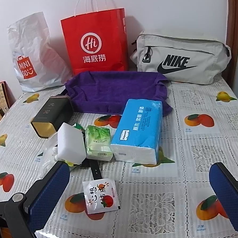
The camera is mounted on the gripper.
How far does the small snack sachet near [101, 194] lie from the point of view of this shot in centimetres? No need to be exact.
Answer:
27 cm
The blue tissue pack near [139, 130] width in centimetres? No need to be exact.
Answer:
9 cm
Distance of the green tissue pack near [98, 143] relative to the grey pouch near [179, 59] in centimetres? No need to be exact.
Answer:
41 cm
